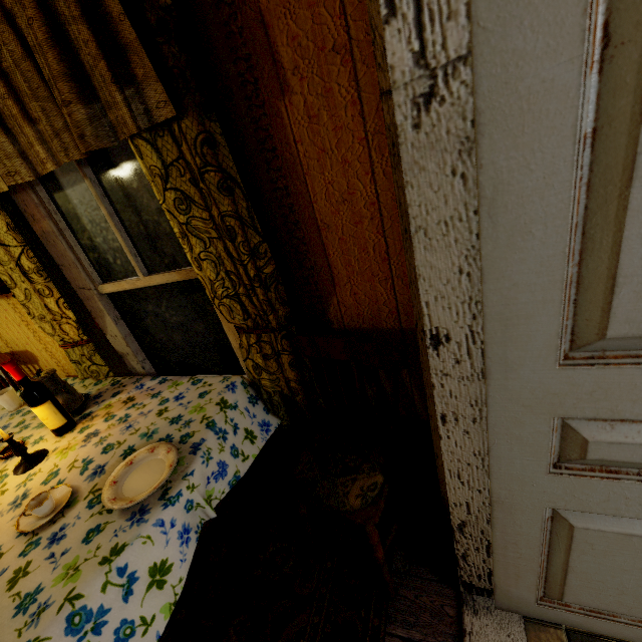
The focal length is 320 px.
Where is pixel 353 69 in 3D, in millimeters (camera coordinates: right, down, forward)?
(106, -820, 1048)

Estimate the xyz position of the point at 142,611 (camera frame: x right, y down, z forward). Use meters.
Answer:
(-0.59, 0.96, 1.06)

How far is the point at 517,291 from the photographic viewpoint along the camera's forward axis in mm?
643

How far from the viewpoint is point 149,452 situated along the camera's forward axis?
1395mm

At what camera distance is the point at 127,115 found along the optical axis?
1.13 meters

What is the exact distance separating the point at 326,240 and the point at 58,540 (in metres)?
1.51

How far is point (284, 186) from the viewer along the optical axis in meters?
1.31

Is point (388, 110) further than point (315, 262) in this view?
No

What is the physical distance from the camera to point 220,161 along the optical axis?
118 cm

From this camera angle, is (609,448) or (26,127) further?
(26,127)

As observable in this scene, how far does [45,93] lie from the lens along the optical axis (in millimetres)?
1204

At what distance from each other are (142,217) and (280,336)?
0.97 metres

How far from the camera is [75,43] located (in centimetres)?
107

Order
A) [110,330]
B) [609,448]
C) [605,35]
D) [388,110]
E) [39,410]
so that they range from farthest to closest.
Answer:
[110,330], [39,410], [609,448], [388,110], [605,35]

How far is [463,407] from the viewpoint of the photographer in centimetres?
87

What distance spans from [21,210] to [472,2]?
2315mm

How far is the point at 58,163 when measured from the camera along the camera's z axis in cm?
133

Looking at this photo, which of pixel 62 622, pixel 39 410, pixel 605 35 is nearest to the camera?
pixel 605 35

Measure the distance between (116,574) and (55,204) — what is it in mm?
1870

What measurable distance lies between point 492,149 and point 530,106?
71 mm

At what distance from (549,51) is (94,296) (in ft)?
7.78

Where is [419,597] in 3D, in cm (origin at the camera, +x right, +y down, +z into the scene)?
(44, 124, 144)
